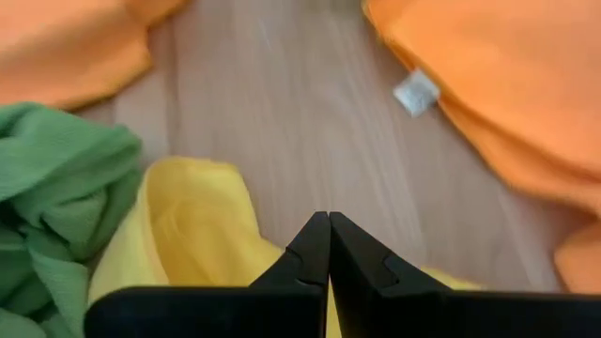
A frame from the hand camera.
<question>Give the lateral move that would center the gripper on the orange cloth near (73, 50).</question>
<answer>6.3 in left</answer>
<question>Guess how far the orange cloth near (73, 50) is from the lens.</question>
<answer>7.8 in</answer>
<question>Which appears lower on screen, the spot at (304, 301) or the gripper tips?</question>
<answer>the spot at (304, 301)</answer>
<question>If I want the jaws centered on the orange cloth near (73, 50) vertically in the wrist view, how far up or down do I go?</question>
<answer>2.4 in up</answer>
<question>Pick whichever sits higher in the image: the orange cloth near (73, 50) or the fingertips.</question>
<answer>the orange cloth near (73, 50)</answer>
